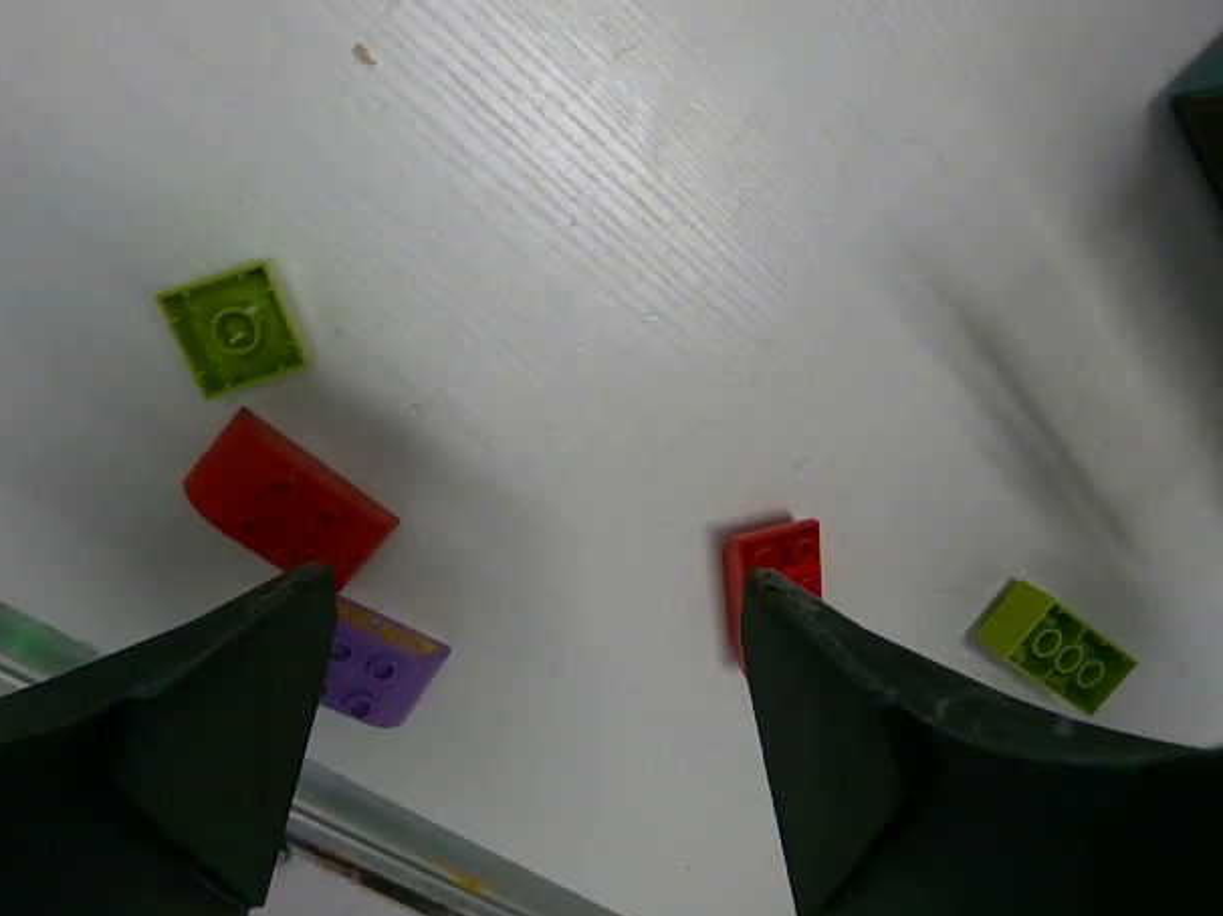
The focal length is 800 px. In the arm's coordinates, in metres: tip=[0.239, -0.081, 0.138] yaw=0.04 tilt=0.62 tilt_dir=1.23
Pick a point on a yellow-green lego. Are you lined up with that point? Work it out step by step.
Yellow-green lego: pixel (1032, 630)
Spot straight below the gripper: (452, 429)
Gap right in the picture ≈ 0.227 m
Gap up in the picture ≈ -0.092 m
Picture right, in the arm's axes = (cos(yaw), sin(yaw)) = (cos(0.04), sin(0.04)) = (0.999, 0.040)
Picture up, in the arm's axes = (-sin(yaw), cos(yaw)) = (-0.040, 0.999)
Move = gap right × picture right + gap up × picture up = 0.227 × (0.999, 0.040) + (-0.092) × (-0.040, 0.999) = (0.230, -0.083) m
Goal = tip + move = (0.239, -0.081) + (0.230, -0.083) = (0.469, -0.164) m
Distance to move = √(0.230² + (-0.083)²) = 0.245 m
Lined up (within 0.02 m)? 0.245 ≥ 0.02, so no
